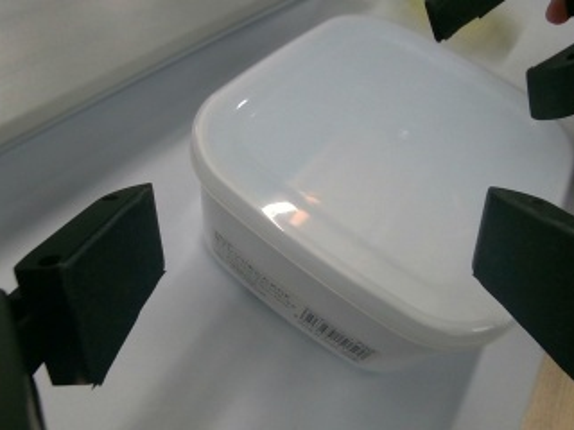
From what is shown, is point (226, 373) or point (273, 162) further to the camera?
point (226, 373)

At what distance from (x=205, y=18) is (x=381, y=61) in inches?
5.15

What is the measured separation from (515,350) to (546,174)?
0.080 metres

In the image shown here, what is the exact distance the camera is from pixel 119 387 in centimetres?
13.3

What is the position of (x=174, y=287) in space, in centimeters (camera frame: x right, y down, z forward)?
(-4.5, 2.9, 15.6)

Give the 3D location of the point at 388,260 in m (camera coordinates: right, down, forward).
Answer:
(0.028, 0.012, 0.106)

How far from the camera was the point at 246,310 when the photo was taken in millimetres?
156

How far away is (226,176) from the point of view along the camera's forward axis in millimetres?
112

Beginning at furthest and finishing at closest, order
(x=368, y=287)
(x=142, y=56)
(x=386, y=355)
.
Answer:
(x=142, y=56) → (x=386, y=355) → (x=368, y=287)

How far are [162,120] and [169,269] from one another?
86 millimetres

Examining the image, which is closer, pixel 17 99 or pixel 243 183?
pixel 243 183

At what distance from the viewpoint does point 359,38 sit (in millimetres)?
160

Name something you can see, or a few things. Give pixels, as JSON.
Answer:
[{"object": "container", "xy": [361, 180]}]

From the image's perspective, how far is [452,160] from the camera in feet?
0.437

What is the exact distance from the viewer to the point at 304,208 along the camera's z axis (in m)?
0.110

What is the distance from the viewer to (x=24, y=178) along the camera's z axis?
17.1cm

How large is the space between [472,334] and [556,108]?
82 millimetres

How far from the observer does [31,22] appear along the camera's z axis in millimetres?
205
